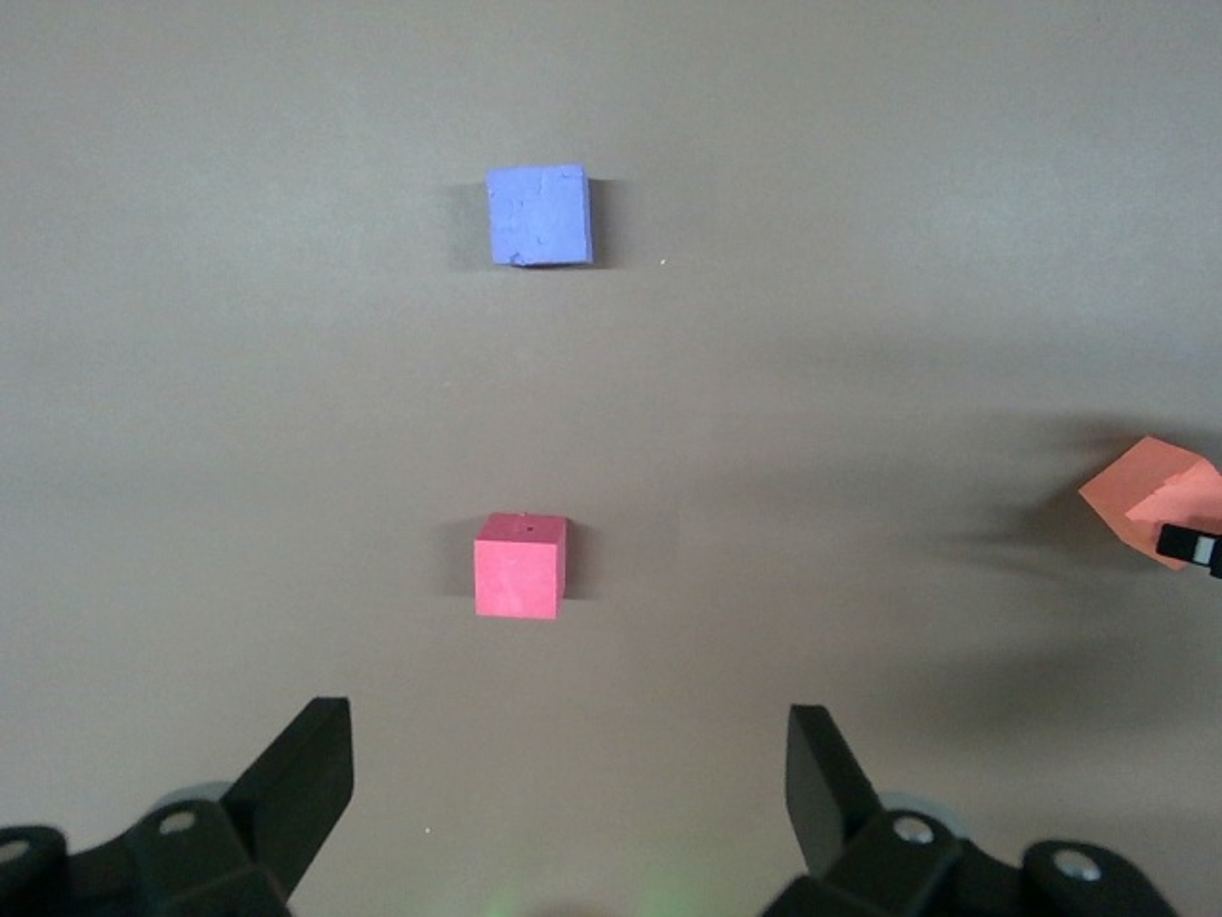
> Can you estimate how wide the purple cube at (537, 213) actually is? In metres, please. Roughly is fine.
Approx. 0.06 m.
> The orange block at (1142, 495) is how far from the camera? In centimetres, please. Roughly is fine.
Approx. 50 cm.
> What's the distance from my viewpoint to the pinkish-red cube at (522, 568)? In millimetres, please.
Approx. 532 mm.
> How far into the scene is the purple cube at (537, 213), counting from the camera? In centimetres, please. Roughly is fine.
Approx. 47 cm.
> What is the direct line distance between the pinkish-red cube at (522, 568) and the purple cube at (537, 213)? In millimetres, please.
Approx. 243 mm.
